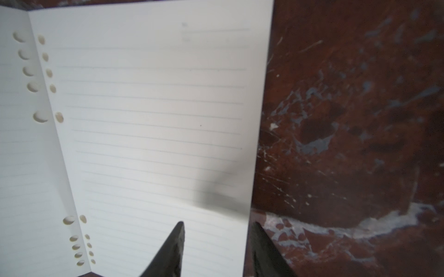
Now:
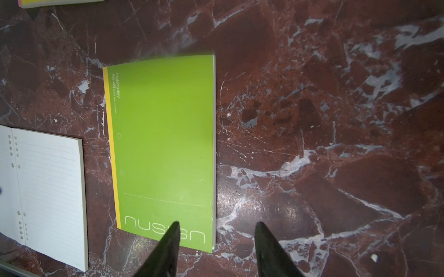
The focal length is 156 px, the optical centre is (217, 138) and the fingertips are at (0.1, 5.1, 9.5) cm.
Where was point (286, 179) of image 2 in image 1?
[363, 243]
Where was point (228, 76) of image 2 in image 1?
[283, 47]
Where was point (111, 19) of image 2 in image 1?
out of view
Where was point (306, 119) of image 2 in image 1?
[434, 150]
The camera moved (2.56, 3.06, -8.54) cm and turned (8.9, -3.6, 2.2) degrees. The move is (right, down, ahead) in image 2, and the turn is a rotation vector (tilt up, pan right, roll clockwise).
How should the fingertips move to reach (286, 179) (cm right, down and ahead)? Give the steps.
Match in image 1: (363, 243)
Lens distortion: small
Corrected for the turn = (363, 243) rotated by (-8.9, 3.6, -2.2) degrees = (410, 285)
Shift in x = 410 - 286 = 124 px
Pixels from centre = 410 - 217 = 193 px
Depth = (focal length · move right - pixels from centre · move ahead) / shift = (156 · 2.56 - 193 · (-8.54)) / 124 = (399.36 - (-1648.22)) / 124 = 2047.58 / 124 = 16.5 cm
Right of the camera ≈ 7.3 cm
Down from the camera ≈ 4.0 cm
Offset = (right, down, depth) - fingertips = (7.3, 4.0, 16.5) - (0.1, 5.1, 9.5) = (7.2, -1.1, 7.0) cm
Between the fingers? no
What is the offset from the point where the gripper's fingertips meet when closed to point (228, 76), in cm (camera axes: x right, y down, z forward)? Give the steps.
Match in image 1: (283, 47)
Lens distortion: small
Corrected for the turn = (283, 47) rotated by (-8.9, 3.6, -2.2) degrees = (286, 73)
Shift in x = 286 - 228 = 58 px
Pixels from centre = 286 - 217 = 69 px
Depth = (focal length · move right - pixels from centre · move ahead) / shift = (156 · 2.56 - 69 · (-8.54)) / 58 = (399.36 - (-589.26)) / 58 = 988.62 / 58 = 17.0 cm
Right of the camera ≈ 1.2 cm
Down from the camera ≈ -6.3 cm
Offset = (right, down, depth) - fingertips = (1.2, -6.3, 17.0) - (0.1, 5.1, 9.5) = (1.1, -11.4, 7.5) cm
Between the fingers? no
